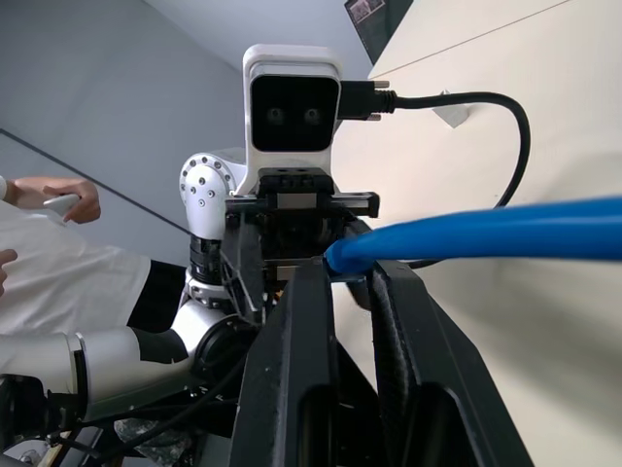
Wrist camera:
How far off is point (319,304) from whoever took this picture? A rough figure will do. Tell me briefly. I'd estimate 0.07 meters.
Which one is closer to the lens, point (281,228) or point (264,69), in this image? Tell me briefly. Should be point (264,69).
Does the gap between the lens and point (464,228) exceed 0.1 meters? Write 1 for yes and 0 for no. 0
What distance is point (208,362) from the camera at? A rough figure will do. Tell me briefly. Looks like 0.34 meters.
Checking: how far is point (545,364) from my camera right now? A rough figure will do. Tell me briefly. Approximately 0.21 meters.
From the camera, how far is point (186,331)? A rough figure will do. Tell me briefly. Roughly 0.35 meters.
